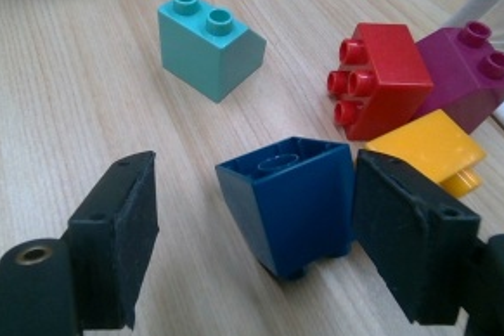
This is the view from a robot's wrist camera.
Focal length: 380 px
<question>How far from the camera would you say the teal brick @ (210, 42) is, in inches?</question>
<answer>about 5.2 inches</answer>
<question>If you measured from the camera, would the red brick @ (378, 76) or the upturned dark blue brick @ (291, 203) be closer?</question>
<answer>the upturned dark blue brick</answer>
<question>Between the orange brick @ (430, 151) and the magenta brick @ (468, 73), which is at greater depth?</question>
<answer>the magenta brick</answer>
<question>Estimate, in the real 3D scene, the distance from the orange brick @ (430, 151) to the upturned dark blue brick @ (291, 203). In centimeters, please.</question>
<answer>about 4.3 centimeters</answer>
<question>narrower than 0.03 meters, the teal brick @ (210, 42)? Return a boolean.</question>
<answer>false</answer>
